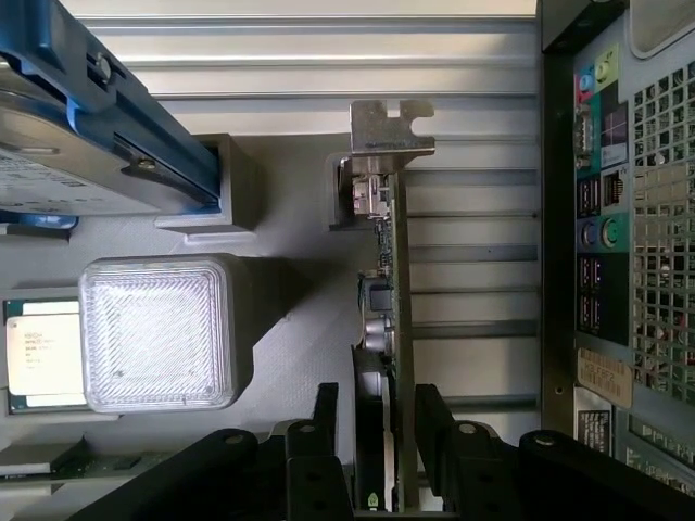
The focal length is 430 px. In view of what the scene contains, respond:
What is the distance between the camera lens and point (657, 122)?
0.488 ft

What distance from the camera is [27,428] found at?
21.3 cm

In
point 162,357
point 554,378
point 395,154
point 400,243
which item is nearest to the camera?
point 162,357

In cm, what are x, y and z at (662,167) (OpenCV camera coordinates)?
(10.9, -3.4, 14.7)

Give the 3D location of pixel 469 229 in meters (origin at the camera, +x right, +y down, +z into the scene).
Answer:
(0.063, -0.018, 0.222)

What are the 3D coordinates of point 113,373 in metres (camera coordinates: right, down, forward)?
(-0.042, 0.020, 0.076)

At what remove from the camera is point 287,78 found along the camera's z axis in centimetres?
21.9

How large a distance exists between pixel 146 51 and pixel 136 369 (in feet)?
0.66

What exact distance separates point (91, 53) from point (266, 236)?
0.13 m

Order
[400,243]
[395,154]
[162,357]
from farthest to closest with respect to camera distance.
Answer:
1. [400,243]
2. [395,154]
3. [162,357]

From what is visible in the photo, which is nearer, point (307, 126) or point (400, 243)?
point (400, 243)

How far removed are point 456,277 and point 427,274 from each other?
0.01 m

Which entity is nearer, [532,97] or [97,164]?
[97,164]

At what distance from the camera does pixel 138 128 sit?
0.352 feet

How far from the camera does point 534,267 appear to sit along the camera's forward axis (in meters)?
0.22

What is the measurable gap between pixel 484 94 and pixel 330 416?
0.18 meters

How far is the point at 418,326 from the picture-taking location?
8.75 inches

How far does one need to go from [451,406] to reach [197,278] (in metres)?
0.18

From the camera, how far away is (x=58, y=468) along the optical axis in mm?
195

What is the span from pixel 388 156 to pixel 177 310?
59mm

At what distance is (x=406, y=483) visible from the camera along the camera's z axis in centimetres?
14.2

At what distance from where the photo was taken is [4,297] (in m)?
0.20
